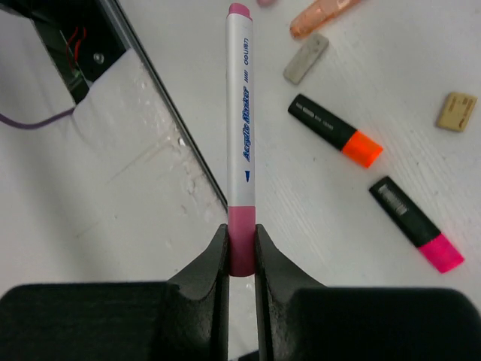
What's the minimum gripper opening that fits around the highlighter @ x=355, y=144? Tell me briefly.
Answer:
Somewhere near 2.4 centimetres.
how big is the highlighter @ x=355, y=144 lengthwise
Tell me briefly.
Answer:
Roughly 10.3 centimetres at its longest.
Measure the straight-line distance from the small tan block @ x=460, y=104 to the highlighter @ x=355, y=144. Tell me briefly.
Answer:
Close to 9.7 centimetres.
